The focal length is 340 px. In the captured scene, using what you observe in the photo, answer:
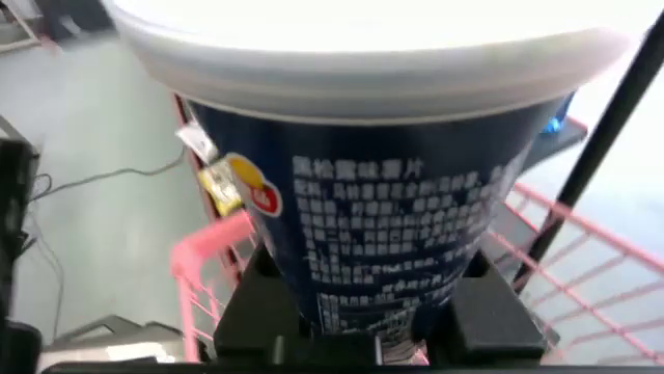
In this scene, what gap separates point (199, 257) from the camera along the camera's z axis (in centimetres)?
32.0

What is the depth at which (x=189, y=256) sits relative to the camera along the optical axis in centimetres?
31.3

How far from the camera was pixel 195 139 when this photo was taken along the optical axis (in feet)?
2.376
